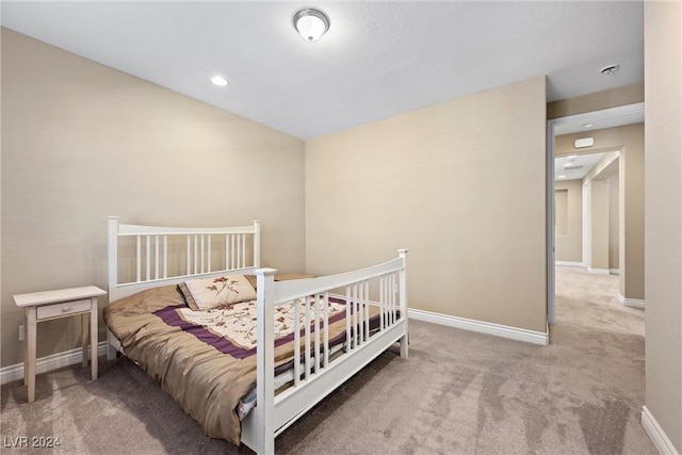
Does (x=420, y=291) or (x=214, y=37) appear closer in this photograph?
(x=214, y=37)

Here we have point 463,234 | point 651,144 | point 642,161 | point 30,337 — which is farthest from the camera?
point 642,161

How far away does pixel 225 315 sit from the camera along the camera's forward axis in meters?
2.20

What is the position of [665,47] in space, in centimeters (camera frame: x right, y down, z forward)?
(157, -87, 131)

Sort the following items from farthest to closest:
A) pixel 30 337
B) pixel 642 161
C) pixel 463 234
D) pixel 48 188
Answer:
pixel 642 161
pixel 463 234
pixel 48 188
pixel 30 337

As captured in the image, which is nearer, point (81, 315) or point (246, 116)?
point (81, 315)

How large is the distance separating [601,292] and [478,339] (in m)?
3.55

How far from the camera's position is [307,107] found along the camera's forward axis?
3.23 m

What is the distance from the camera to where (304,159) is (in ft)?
14.4

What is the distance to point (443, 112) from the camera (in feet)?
10.1

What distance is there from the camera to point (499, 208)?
108 inches

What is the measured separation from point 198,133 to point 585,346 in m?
4.45

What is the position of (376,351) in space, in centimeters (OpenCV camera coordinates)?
(27, 92, 201)

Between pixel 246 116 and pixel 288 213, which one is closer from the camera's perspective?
pixel 246 116

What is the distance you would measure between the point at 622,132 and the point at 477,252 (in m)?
2.99

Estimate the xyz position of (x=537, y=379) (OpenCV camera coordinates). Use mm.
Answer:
(1430, 1108, 1959)

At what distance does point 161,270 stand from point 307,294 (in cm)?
212

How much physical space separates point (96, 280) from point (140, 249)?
397mm

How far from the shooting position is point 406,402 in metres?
1.71

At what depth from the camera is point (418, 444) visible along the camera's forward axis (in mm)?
1370

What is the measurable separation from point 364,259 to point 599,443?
8.76 ft

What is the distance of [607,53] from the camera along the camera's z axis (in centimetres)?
222

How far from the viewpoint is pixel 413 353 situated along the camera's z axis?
2.38 m
